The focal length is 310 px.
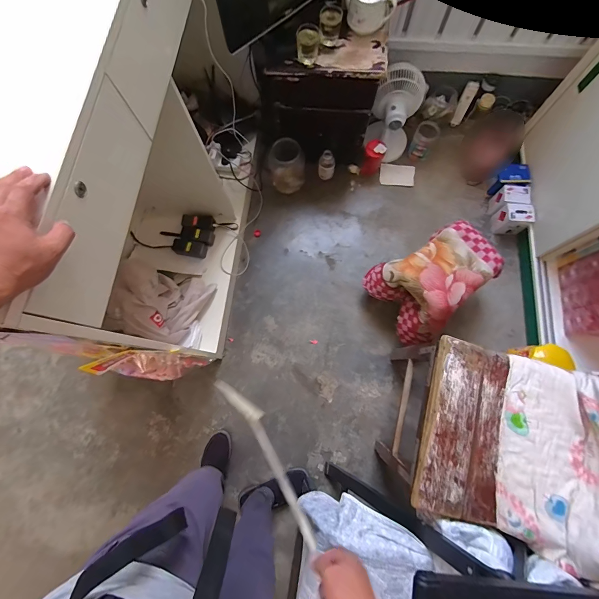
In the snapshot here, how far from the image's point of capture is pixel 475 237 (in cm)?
110.2

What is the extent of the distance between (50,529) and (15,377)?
632 mm

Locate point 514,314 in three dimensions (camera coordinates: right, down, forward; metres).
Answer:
(0.941, 0.067, 1.350)

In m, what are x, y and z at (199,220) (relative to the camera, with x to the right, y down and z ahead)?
(-0.417, -0.333, 1.289)

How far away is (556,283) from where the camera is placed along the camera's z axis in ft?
4.141

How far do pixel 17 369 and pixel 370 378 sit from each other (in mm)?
1524

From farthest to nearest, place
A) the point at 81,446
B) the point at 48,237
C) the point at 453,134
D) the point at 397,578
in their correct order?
the point at 453,134
the point at 81,446
the point at 397,578
the point at 48,237

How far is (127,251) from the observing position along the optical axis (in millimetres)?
1268

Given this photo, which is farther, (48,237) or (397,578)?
(397,578)

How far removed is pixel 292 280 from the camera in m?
1.387

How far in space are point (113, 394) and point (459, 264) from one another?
4.710 ft

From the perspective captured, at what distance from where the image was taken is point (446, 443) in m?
0.780

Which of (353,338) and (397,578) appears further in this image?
(353,338)

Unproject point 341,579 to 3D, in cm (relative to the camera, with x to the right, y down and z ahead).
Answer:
(5.8, 38.5, 42.4)

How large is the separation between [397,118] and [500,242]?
2.437 ft

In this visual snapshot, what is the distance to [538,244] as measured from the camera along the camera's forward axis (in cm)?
131.0

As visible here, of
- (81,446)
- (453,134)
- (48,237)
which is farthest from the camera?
(453,134)

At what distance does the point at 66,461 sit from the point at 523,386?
5.528 ft

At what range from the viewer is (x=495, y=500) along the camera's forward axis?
755 millimetres

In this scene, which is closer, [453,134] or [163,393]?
[163,393]

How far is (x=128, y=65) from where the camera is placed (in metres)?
0.537

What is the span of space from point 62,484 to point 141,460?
1.164 feet

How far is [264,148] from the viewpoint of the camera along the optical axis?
1443 mm
